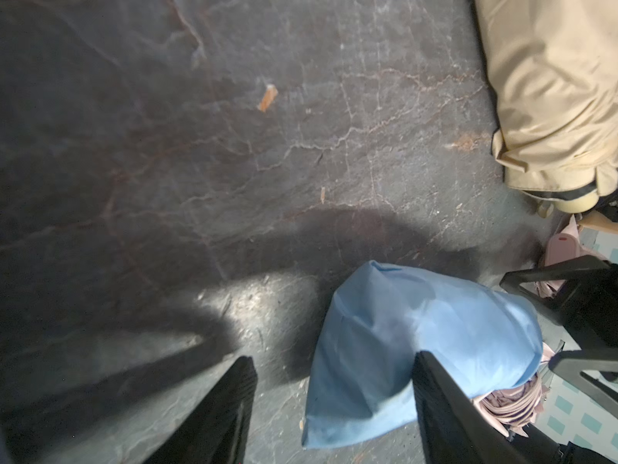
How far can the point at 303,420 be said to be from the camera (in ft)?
0.45

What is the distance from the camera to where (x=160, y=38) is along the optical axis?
0.219 feet

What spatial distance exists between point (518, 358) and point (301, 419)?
0.12 meters

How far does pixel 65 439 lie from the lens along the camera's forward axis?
0.269 feet

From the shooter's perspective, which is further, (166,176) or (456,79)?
(456,79)

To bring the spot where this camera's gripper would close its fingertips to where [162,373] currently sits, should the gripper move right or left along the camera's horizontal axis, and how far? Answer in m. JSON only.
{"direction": "left", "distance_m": 0.056}

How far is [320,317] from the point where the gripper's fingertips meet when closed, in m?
0.03

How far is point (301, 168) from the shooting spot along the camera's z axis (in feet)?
0.32

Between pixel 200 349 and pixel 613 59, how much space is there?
0.20 m

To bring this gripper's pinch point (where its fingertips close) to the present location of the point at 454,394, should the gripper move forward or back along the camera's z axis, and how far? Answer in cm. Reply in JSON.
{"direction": "back", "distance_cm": 2.5}

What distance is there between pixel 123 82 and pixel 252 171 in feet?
0.12

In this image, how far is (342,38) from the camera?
0.09m

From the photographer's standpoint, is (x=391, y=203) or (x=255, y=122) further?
(x=391, y=203)

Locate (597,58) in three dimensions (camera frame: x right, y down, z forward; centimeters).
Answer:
(12.5, -7.0, 9.9)

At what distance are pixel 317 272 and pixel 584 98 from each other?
0.488ft

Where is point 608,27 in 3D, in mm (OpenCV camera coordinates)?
(124, -79, 94)

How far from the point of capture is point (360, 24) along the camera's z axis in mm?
93

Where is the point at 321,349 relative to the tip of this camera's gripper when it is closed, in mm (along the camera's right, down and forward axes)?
(-3, -1, 17)

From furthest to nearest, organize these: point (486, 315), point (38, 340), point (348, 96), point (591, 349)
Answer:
point (591, 349) > point (486, 315) > point (348, 96) > point (38, 340)

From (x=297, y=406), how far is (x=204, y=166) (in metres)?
0.12

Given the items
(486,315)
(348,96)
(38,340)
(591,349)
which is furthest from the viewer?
(591,349)

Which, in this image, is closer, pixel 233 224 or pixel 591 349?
pixel 233 224

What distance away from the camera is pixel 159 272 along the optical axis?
8.2cm

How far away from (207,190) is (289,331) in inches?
2.61

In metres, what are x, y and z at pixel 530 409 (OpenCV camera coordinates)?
(0.221, 0.165, 0.243)

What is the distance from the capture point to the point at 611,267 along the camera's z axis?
18.4 centimetres

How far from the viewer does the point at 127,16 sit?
63 mm
